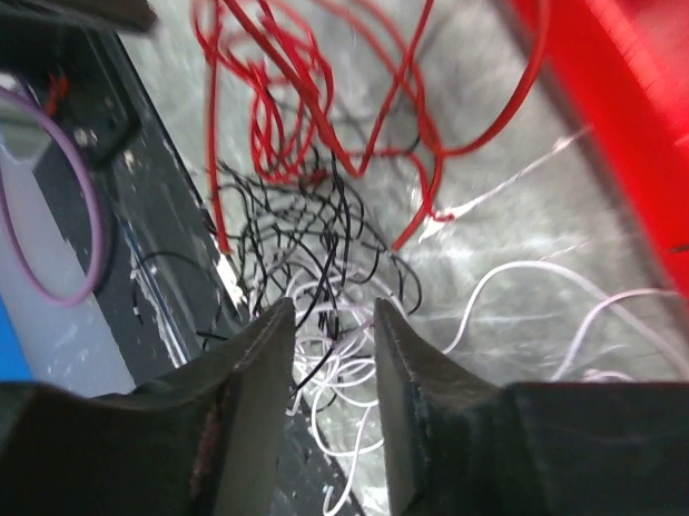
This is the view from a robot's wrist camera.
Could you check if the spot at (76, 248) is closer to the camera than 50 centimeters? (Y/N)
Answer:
Y
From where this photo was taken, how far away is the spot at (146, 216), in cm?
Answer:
28.0 centimeters
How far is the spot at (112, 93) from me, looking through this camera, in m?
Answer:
0.275 meters
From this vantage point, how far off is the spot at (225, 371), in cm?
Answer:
8.4 centimeters
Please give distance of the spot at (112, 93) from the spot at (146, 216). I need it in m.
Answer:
0.080 meters
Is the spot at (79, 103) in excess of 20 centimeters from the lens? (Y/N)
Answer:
Y
